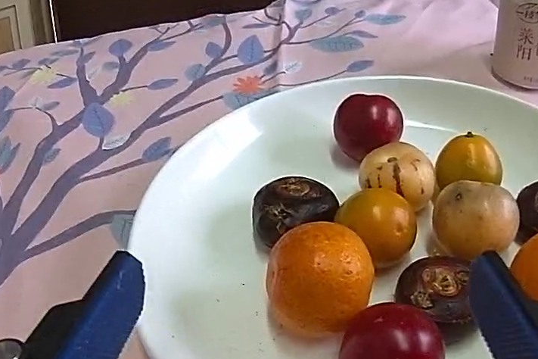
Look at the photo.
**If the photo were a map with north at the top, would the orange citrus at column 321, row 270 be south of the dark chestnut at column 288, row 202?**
Yes.

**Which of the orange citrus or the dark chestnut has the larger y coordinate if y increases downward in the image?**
The orange citrus.

